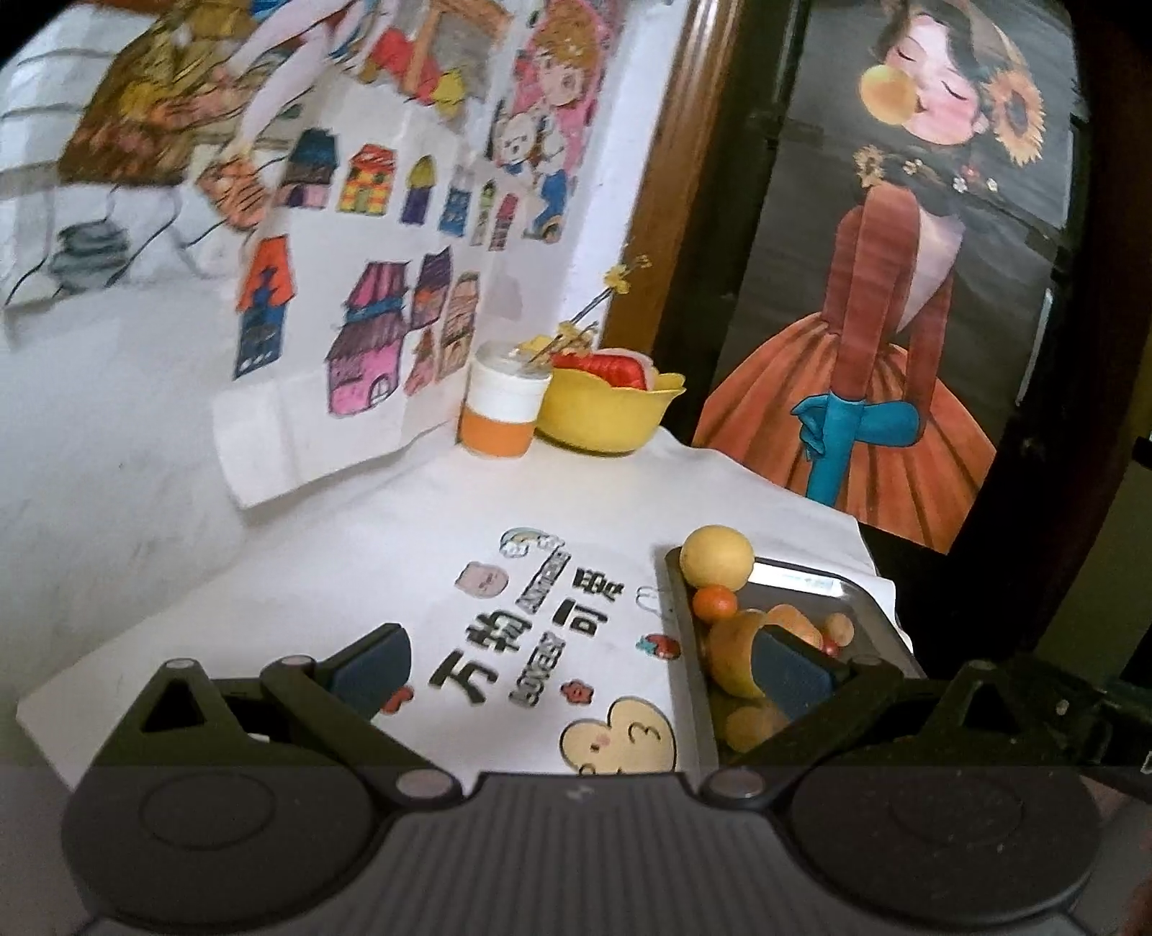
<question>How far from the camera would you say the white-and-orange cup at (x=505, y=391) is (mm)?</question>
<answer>Maybe 525 millimeters.</answer>
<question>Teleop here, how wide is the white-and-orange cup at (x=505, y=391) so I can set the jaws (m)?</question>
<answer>I'd estimate 0.078 meters.</answer>
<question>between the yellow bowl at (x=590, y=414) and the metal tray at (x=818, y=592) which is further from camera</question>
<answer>The more distant is the yellow bowl.</answer>
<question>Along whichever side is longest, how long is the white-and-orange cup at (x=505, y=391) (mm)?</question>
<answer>I'd guess 117 millimeters.</answer>
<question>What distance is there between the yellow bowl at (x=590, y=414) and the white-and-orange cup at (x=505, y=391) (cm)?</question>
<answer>I get 11.2 centimeters.</answer>
